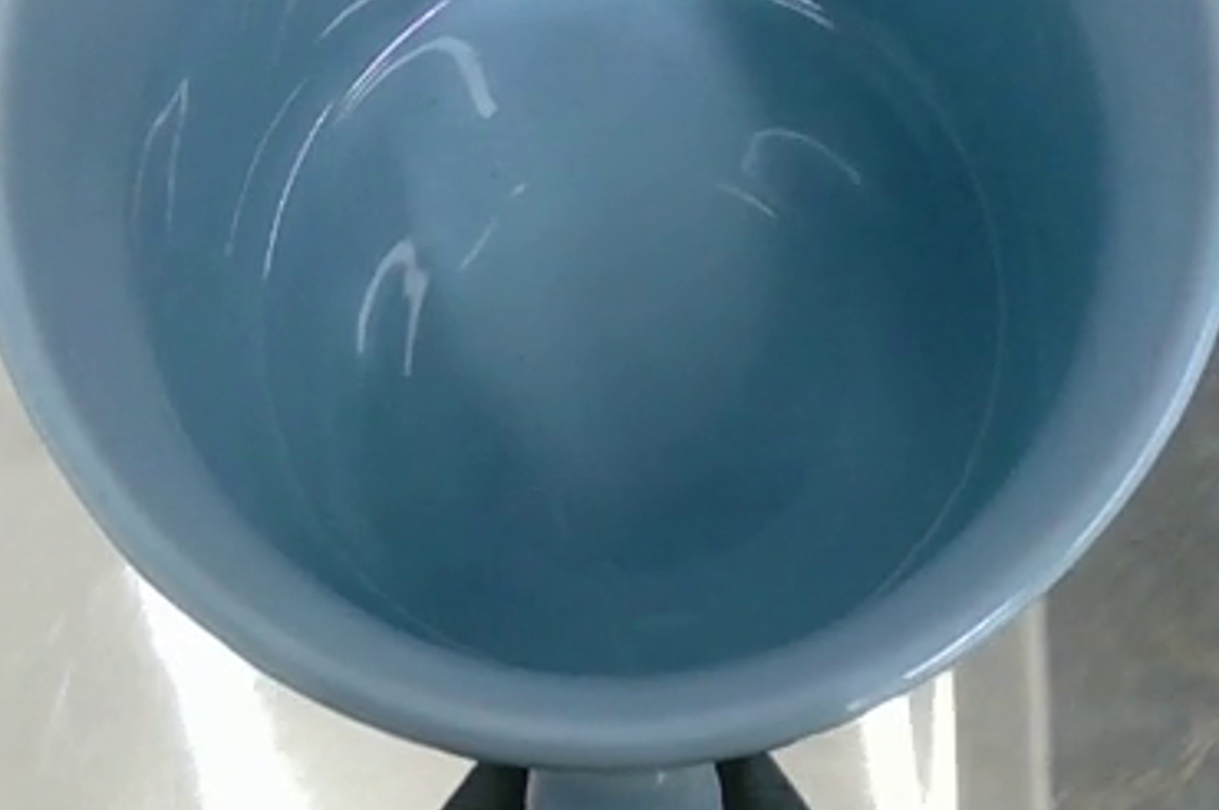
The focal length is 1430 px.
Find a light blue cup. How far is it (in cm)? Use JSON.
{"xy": [607, 166], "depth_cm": 14.5}
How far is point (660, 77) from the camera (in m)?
0.14
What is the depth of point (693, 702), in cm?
10.1
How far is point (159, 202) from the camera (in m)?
0.12
